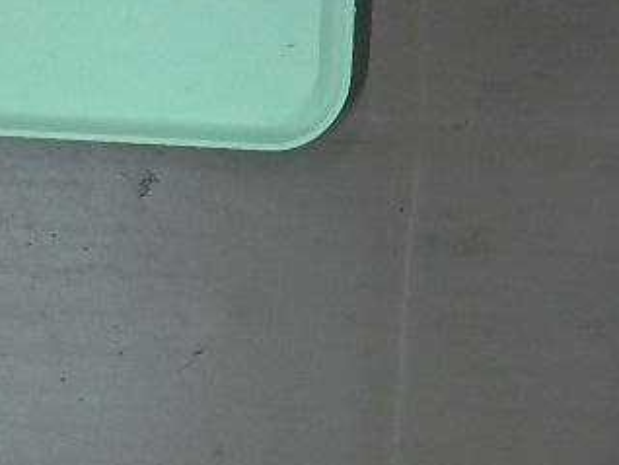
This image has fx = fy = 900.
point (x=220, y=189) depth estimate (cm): 41.5
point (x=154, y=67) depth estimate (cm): 40.7
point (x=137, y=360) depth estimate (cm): 43.0
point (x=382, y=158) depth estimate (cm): 40.9
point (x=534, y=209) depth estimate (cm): 40.9
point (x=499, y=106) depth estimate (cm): 40.2
